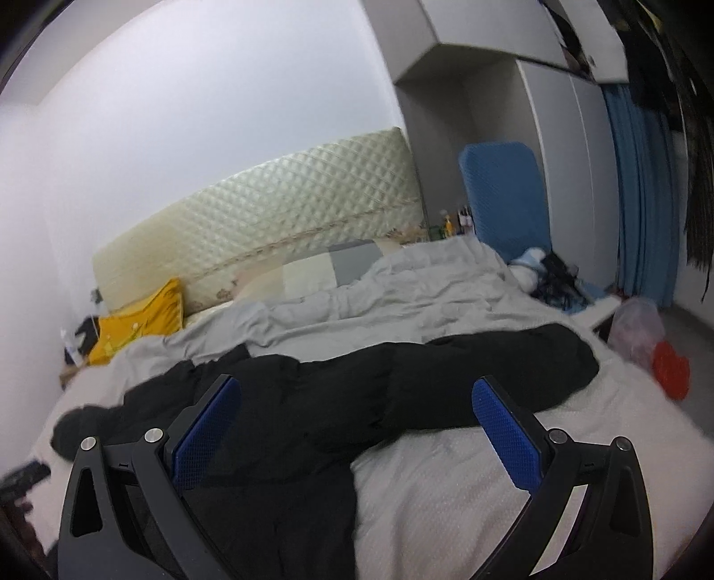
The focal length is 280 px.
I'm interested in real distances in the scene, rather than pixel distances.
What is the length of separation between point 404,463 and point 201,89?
5.157 ft

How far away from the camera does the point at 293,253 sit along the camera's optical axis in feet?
3.750

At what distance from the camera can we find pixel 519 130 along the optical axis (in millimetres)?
826

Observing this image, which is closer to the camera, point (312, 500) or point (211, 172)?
point (312, 500)

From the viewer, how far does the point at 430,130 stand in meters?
1.076

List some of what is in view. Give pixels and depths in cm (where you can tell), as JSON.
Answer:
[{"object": "blue chair", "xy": [504, 196], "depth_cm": 78.8}, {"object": "red bag", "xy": [670, 370]}, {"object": "jacket", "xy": [348, 393], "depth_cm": 36.4}, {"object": "crumpled grey duvet", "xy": [402, 295], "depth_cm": 68.1}]

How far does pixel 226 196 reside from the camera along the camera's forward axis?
41.13 inches

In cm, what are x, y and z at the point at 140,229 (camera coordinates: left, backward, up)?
(103.5, -100.0, 32.9)

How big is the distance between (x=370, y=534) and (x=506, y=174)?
100.2 cm

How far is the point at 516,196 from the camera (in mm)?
793

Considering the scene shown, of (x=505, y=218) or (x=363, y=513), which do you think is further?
(x=505, y=218)

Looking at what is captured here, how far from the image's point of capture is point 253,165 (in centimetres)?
107.4

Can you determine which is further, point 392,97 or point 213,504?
point 392,97

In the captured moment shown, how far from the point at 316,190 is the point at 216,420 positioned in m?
1.118

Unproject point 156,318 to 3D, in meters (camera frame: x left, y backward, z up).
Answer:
(0.838, -0.942, -0.086)

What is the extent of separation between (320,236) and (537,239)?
2.910 ft

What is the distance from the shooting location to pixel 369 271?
812 millimetres

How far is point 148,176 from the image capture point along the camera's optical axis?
38.68 inches
